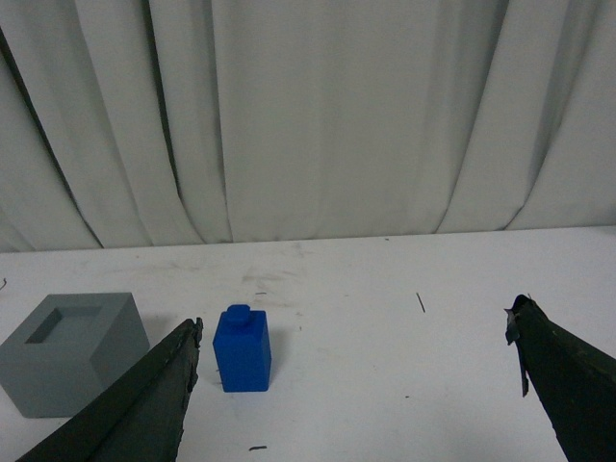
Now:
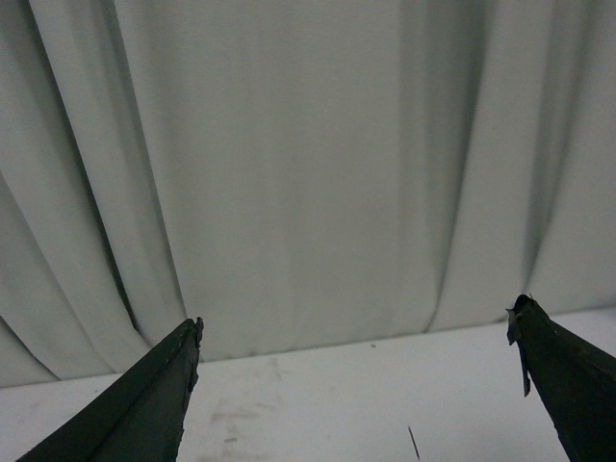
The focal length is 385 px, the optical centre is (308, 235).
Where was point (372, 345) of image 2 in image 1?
[386, 238]
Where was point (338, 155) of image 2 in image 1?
[381, 39]
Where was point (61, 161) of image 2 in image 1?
[137, 19]
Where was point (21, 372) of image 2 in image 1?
[71, 236]
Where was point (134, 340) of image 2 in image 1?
[177, 212]
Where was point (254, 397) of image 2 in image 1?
[280, 268]
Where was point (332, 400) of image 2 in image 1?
[349, 273]
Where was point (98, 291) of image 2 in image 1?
[153, 154]
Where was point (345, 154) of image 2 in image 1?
[387, 39]
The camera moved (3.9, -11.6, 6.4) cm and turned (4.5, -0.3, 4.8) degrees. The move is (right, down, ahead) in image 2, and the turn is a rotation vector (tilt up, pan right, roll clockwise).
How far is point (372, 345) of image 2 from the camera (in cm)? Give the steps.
In image 1: (386, 238)
Lens distortion: small
With the camera's turn undone = (386, 238) rotated by (-4.5, 0.3, -4.8) degrees = (390, 262)
Parallax in y = 262 − 345 = -83 px
Pixels from centre = 262 − 235 = 27 px
Depth = (focal length × move down − pixels from centre × move ahead) ÷ parallax = (385 × (-11.6) − 27 × 6.4) ÷ (-83) = (-4466 − 172.8) ÷ (-83) = -4638.8 ÷ (-83) = 55.9 cm
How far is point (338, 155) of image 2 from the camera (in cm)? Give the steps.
In image 1: (381, 39)
Lens distortion: small
With the camera's turn undone = (381, 39) rotated by (-4.5, 0.3, -4.8) degrees = (366, 70)
Parallax in y = 70 − 155 = -85 px
Pixels from centre = 70 − 235 = -165 px
Depth = (focal length × move down − pixels from centre × move ahead) ÷ parallax = (385 × (-11.6) − (-165) × 6.4) ÷ (-85) = (-4466 − (-1056)) ÷ (-85) = -3410 ÷ (-85) = 40.1 cm
